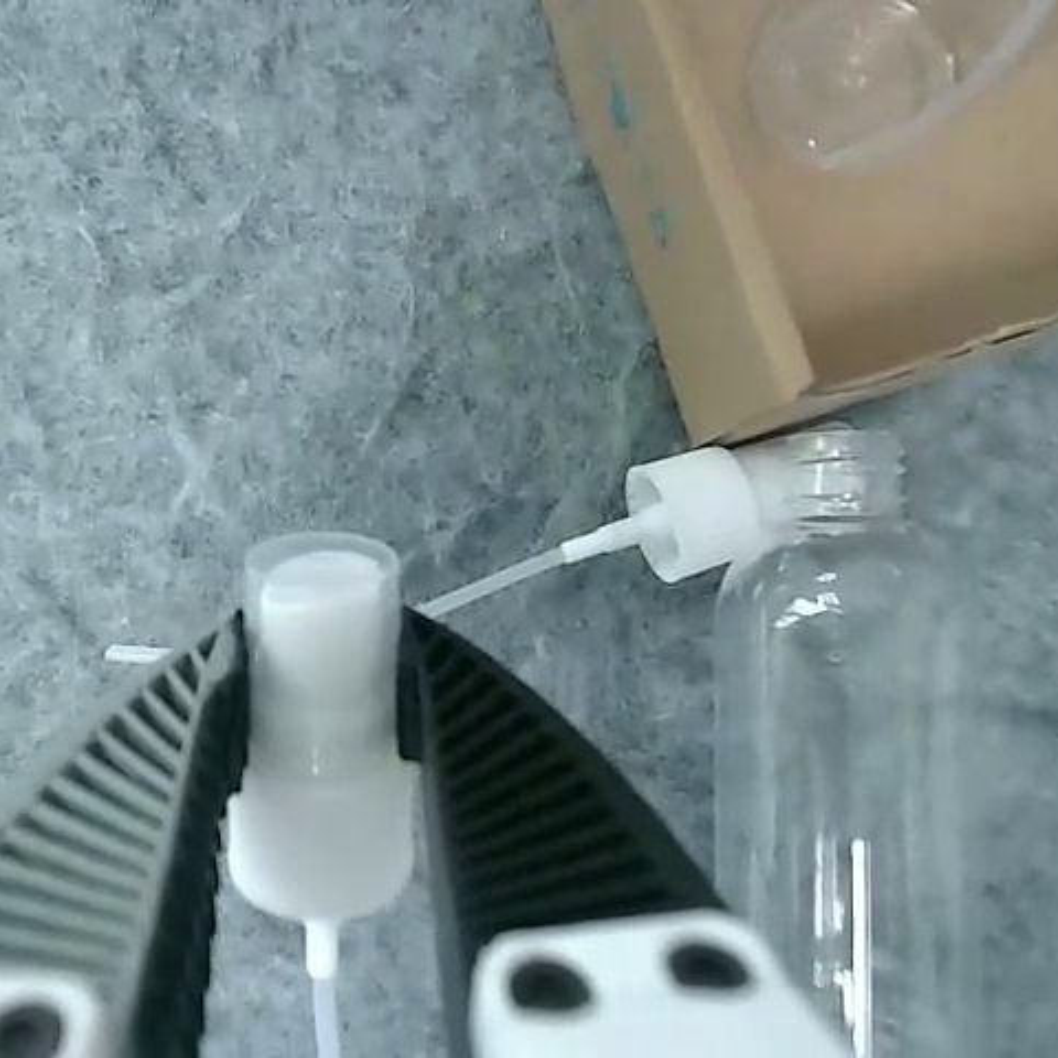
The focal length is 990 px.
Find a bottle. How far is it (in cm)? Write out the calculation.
Position in the image: (834, 662)
Endpoints: (716, 753), (953, 739)
Apparent size = sqrt((953 - 716)^2 + (753 - 739)^2) = 237 px
Real size ≈ 4.3 cm
Distance from the camera = focal length * real size / apparent size = 990 * 4.3 / 237 = 18.0 cm
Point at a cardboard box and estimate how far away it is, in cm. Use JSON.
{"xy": [810, 292], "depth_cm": 19.6}
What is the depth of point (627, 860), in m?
0.087
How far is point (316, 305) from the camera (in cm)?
20.1
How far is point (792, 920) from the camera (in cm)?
18.2
